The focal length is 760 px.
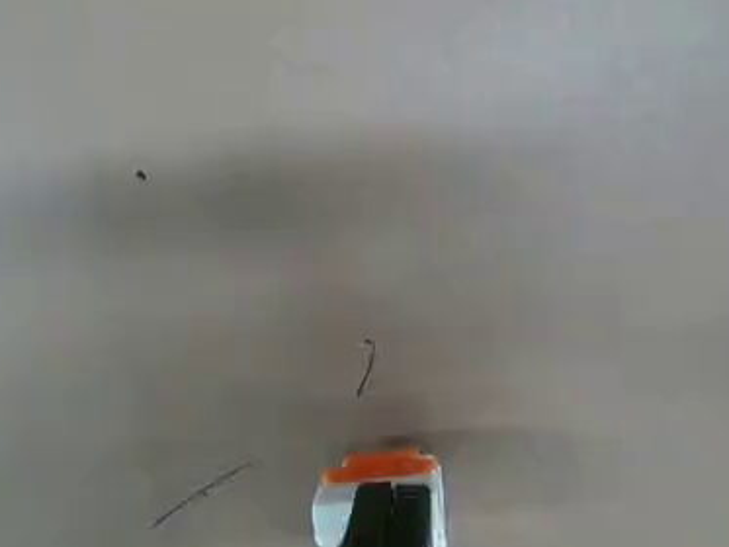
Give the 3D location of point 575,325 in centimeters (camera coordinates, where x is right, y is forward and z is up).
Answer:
(7.1, 24.9, -1.7)

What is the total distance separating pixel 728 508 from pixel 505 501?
79 millimetres

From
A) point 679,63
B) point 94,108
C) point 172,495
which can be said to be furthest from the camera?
point 172,495

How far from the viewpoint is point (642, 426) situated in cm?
25.4

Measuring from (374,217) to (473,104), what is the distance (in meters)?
0.05

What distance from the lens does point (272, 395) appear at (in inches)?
10.41

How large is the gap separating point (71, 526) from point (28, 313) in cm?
7.9

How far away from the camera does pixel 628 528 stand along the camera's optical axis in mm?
262

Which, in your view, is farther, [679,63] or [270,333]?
[270,333]

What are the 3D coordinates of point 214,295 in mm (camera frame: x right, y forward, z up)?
(-50, 259, -7)

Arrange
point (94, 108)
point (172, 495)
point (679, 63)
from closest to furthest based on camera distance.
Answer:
point (679, 63) → point (94, 108) → point (172, 495)

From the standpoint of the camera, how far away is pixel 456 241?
24.7 cm

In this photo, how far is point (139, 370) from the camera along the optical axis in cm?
26.7

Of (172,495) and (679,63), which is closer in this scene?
(679,63)

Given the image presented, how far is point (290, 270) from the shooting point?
255mm

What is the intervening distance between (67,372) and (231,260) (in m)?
0.07

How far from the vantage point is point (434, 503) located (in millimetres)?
234

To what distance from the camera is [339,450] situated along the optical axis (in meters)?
0.27

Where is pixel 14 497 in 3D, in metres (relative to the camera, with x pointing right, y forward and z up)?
(-0.123, 0.282, -0.079)

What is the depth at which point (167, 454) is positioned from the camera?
0.27m

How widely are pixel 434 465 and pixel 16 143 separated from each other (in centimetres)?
17.0

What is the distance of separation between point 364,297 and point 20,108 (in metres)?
0.13
